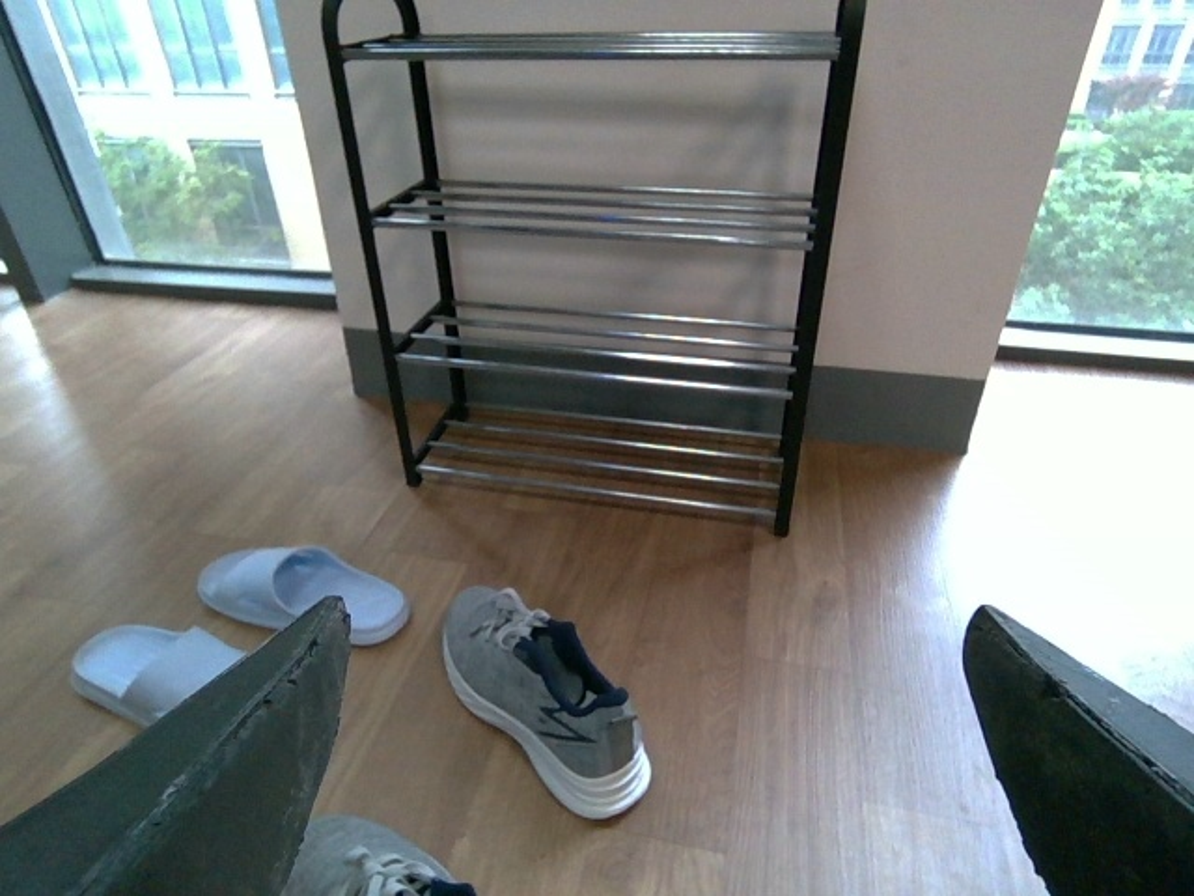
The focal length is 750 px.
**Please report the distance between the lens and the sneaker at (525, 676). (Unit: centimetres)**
64.3 cm

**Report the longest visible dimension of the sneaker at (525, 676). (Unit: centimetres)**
25.1 cm

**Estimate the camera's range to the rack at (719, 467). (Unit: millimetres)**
1050 mm

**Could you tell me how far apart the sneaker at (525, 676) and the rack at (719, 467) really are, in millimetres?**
501 mm

